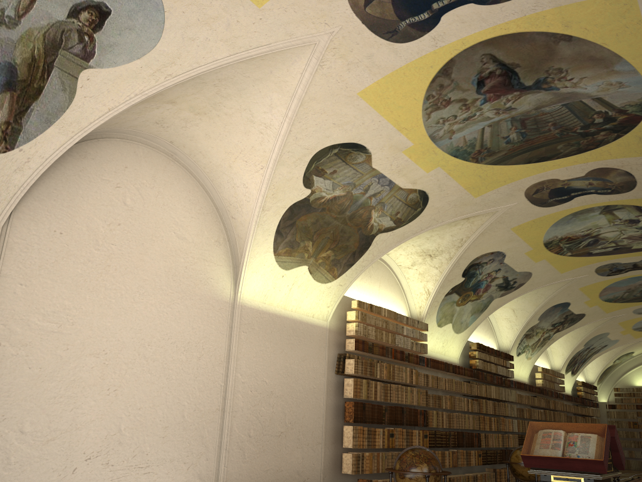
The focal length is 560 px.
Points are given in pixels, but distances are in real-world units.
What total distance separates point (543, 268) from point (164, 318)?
44.6 feet

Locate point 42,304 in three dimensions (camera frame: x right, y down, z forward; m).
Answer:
(-4.10, 0.76, 8.19)

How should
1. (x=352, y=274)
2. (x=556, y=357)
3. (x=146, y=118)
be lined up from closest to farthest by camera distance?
(x=146, y=118), (x=352, y=274), (x=556, y=357)

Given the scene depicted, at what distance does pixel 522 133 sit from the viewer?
11.1 meters

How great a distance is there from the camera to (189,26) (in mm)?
7641

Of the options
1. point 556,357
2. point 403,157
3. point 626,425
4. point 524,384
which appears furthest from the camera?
point 626,425

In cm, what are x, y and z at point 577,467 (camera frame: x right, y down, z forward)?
(404, 338, 874)

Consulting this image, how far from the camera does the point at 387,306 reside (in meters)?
16.4

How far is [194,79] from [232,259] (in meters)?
4.10

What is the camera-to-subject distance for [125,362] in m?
9.15

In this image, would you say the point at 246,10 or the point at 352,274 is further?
the point at 352,274

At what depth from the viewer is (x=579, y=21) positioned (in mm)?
7891

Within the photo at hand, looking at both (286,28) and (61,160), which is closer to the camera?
(286,28)

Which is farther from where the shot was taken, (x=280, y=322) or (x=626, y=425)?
(x=626, y=425)

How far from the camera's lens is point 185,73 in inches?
323

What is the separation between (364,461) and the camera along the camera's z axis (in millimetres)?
13176

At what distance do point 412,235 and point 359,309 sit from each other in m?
2.33

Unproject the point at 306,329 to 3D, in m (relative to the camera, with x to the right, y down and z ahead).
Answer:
(-0.34, 1.80, 12.98)

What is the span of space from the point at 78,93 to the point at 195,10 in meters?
1.99

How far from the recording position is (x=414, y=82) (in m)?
9.48

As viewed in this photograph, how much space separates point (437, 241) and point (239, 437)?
792 cm

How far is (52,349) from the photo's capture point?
8.21 metres

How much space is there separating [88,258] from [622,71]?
29.5 feet
